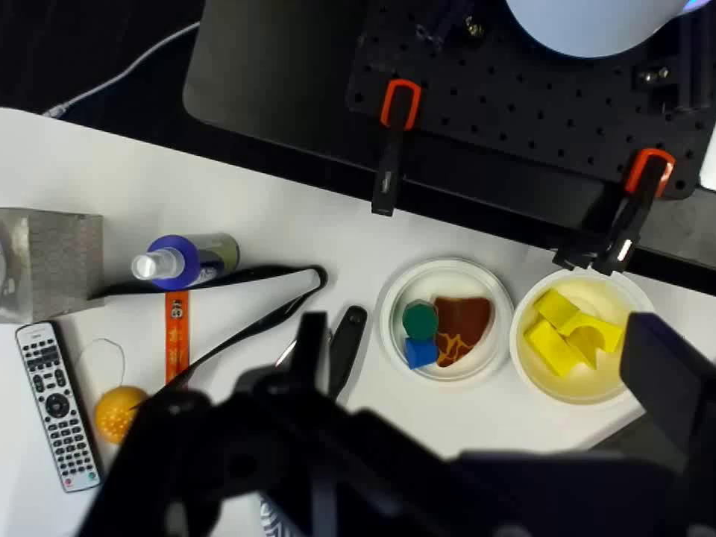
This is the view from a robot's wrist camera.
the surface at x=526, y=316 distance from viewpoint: 0.606 m
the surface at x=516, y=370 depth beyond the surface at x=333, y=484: 0.548 m
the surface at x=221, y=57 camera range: 0.487 m
